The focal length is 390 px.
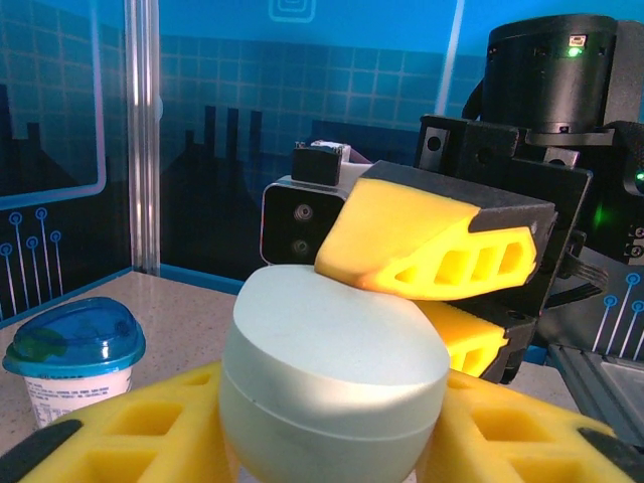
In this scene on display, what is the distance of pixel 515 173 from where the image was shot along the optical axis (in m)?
0.13

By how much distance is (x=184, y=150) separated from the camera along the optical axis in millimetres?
700

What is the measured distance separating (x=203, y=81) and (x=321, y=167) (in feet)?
1.86

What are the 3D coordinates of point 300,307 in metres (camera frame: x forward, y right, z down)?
(0.072, -0.004, 0.012)

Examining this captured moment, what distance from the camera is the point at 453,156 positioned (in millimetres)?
154

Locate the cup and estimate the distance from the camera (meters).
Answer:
(71, 357), 0.294 meters

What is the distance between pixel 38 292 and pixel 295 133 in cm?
45.9

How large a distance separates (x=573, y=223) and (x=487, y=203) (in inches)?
1.75

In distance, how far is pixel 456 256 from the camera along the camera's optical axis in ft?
0.32

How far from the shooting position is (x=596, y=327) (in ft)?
1.91

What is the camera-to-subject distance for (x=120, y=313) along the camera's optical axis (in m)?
0.34

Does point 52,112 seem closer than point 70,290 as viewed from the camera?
Yes

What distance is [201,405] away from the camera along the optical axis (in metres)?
0.06

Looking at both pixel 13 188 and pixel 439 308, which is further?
pixel 13 188

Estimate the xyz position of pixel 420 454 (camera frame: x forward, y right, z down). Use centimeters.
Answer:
(6.4, 1.6, 3.5)

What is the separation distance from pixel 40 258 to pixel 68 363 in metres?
0.37

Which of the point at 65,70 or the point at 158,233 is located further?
the point at 158,233

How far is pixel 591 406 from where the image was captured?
46.5 cm
